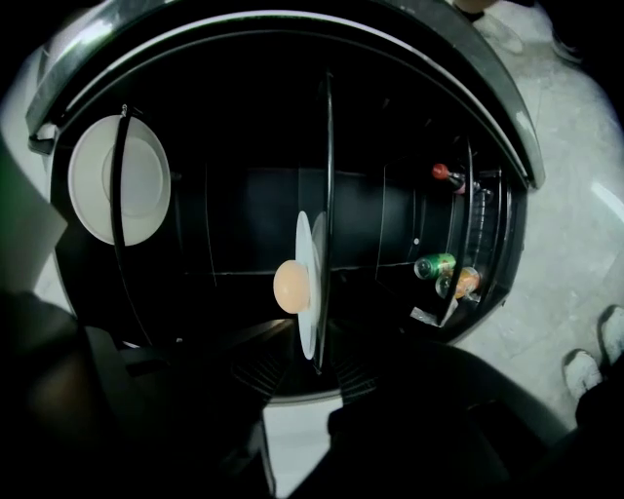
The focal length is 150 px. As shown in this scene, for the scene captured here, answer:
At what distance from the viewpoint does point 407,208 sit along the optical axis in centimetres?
44.2

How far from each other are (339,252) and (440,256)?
322mm

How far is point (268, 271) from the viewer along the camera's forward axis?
0.421 m

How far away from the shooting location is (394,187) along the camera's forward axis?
415mm

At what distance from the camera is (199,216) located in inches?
13.83

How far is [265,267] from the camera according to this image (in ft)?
1.370

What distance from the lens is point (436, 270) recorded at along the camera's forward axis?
345 mm

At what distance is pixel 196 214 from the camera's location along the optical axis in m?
0.348

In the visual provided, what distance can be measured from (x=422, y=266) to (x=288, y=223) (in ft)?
1.375

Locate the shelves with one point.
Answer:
(331,147)

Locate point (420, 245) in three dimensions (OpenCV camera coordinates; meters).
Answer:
(0.429, -0.008, 0.484)

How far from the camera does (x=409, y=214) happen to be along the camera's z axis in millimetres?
450

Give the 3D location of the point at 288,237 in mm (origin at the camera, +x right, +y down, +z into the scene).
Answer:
(-57, -28, 404)
